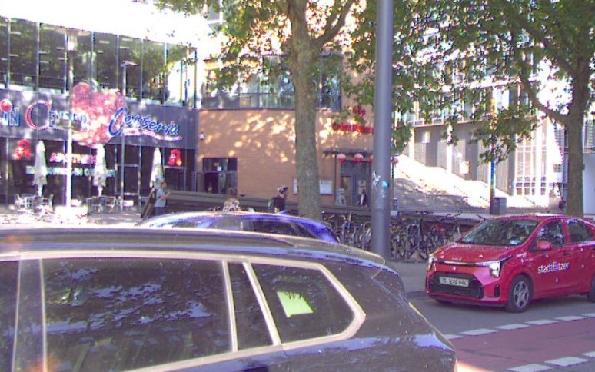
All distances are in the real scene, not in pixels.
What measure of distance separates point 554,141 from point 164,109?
135 feet

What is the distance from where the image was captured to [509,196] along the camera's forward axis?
6913 centimetres

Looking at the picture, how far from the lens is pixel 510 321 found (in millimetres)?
10210

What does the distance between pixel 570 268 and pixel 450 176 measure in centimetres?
6232

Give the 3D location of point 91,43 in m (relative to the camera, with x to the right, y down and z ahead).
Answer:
(-11.42, -7.59, 42.77)

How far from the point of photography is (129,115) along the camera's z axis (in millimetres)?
44167

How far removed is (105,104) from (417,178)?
34758mm

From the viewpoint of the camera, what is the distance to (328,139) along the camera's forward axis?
45264 mm

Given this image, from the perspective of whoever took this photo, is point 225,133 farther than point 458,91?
Yes

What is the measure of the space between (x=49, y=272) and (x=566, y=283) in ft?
36.9

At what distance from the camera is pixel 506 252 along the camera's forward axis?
451 inches

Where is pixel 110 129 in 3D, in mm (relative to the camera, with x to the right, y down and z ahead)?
(-10574, -3057, 43479)

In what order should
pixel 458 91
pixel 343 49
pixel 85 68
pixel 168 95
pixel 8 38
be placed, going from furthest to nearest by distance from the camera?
pixel 168 95
pixel 85 68
pixel 8 38
pixel 458 91
pixel 343 49

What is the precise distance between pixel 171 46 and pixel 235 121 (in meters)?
24.6

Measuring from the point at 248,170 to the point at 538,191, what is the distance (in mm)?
35330

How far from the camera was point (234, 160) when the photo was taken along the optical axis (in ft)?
162

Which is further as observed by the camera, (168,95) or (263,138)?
(168,95)

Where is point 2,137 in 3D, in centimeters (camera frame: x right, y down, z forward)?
(-1529, -240, 3991)

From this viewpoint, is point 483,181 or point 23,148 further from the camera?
point 483,181

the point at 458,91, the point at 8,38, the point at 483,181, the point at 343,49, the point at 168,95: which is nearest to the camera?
the point at 343,49

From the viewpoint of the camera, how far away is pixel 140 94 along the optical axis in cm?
4464

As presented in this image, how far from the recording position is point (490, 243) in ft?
38.7

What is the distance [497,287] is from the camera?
444 inches
